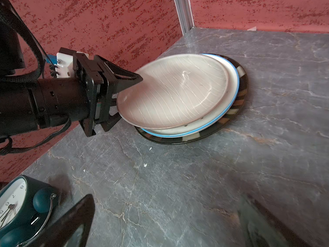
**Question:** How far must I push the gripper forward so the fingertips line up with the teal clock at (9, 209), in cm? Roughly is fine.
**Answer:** About 9 cm

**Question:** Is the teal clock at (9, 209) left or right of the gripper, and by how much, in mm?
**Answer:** 247 mm to the left

